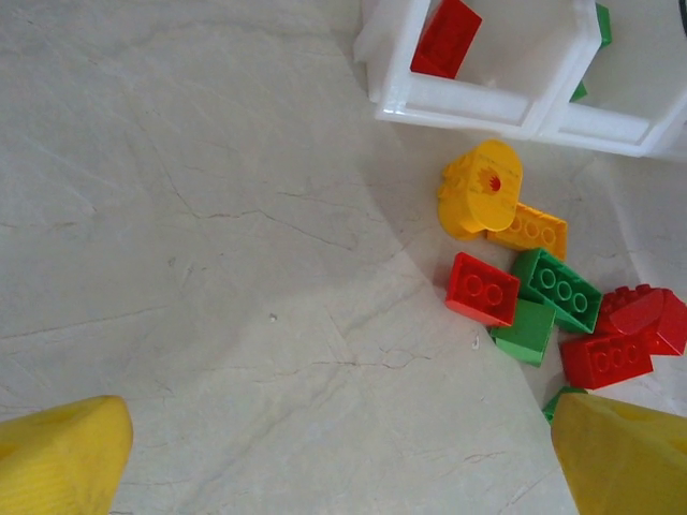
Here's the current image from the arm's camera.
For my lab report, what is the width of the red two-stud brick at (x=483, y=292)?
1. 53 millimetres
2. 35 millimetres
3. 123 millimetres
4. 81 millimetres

2.

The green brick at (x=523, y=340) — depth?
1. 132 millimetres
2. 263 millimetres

2.

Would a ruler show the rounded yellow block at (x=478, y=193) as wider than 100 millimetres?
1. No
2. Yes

1.

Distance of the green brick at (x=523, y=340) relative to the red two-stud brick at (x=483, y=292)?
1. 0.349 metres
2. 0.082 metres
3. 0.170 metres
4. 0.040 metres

4.

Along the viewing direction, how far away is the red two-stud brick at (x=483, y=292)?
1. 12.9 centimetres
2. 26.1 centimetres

2.

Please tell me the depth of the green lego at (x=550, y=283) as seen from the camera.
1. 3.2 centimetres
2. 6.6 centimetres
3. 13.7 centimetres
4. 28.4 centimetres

4.

